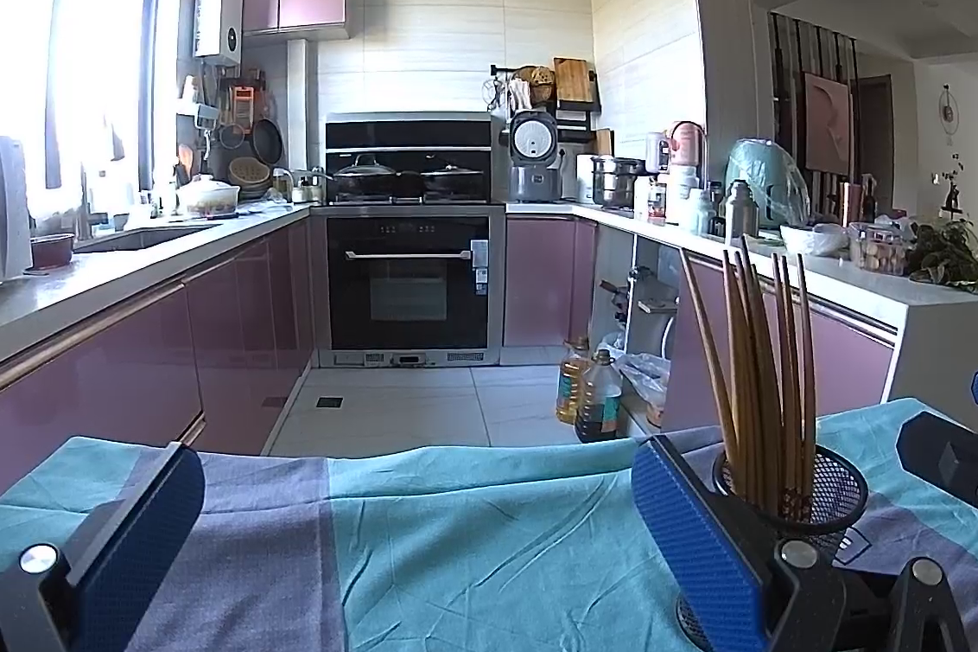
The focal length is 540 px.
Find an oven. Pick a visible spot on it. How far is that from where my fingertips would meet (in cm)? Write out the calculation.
Where the fingertips would meet: at (414, 433), depth ≈ 13.1 cm
Oven: at (409, 286), depth ≈ 252.4 cm
Forward = object depth - fingertip depth = 252.4 - 13.1 = 239.3 cm
Right of the fingertips ≈ -2.8 cm
Down from the fingertips ≈ -7.1 cm
Distance = sqrt(forward^2 + right^2 + down^2) = sqrt(239.3^2 + (-2.8)^2 + (-7.1)^2) = 239.4 cm
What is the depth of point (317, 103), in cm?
283.1
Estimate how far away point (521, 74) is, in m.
2.75
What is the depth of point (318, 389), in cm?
234.6
